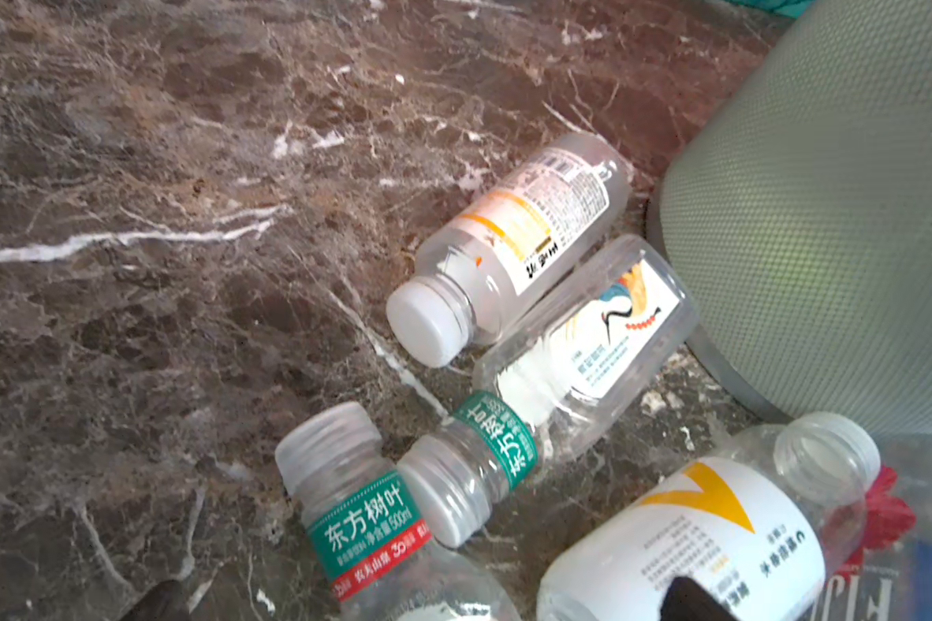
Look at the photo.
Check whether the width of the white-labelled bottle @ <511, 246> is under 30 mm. no
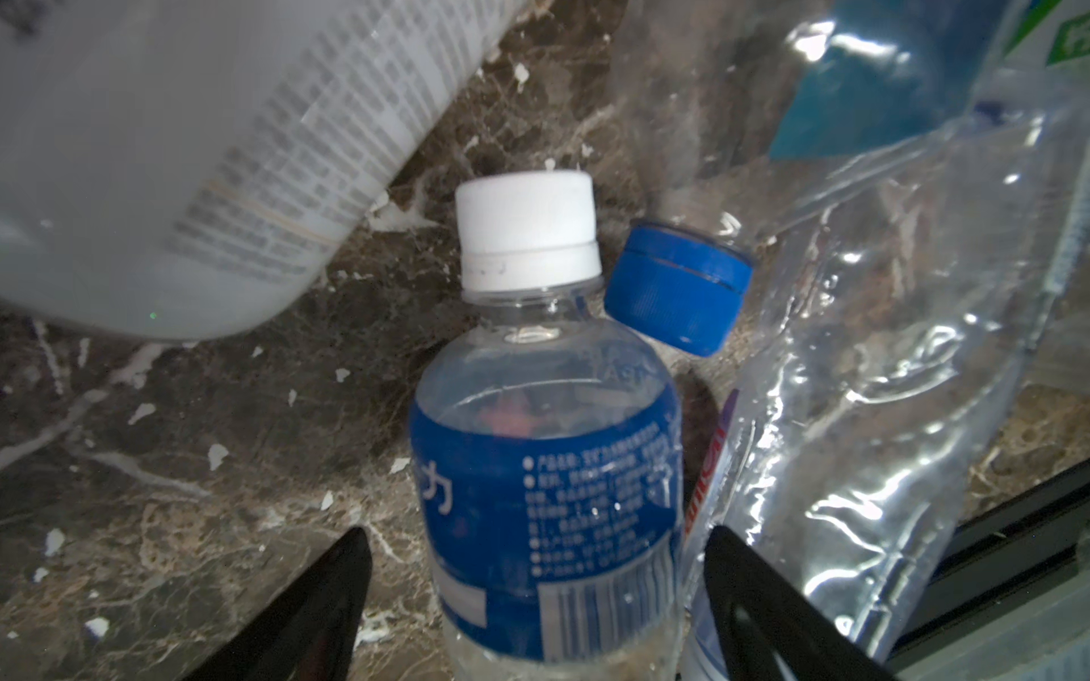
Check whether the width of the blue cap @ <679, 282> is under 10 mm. no
